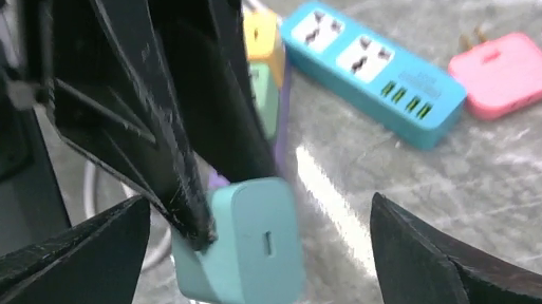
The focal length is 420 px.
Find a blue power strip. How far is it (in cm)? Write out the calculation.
Position in the image: (404, 92)
Edge pixels: (349, 102), (389, 42)
Apparent span = √((389 − 349)² + (102 − 42)²) = 72 px
Real span ≈ 5.5 cm
Distance from the camera = focal length × real span / apparent span = 420 × 5.5 / 72 = 32.1 cm
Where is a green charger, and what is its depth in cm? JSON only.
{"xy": [250, 272], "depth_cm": 13.2}
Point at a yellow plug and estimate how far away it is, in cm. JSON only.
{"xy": [265, 48], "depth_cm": 29.0}
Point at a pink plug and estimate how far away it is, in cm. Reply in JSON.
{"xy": [507, 74], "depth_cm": 30.8}
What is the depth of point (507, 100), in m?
0.298
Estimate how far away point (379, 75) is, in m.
0.312
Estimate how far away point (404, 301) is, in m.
0.108
